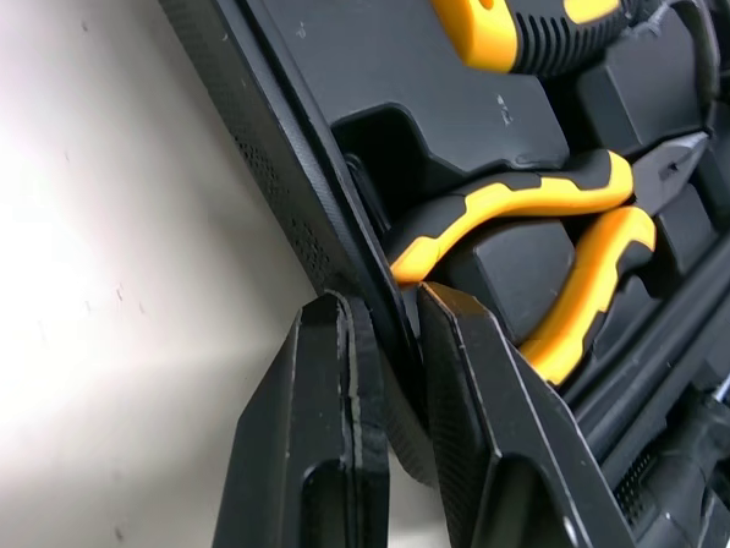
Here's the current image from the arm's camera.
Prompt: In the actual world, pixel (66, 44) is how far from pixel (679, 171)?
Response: 17.7 centimeters

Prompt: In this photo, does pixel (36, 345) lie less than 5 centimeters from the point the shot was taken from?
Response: no

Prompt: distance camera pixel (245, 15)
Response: 9.0 centimeters

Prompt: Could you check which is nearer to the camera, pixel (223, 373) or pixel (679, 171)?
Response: pixel (223, 373)

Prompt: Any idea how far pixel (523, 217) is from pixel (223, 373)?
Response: 8.0 centimeters

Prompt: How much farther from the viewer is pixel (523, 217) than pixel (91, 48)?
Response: 2.0 centimeters

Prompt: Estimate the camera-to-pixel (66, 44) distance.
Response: 9.9 centimeters

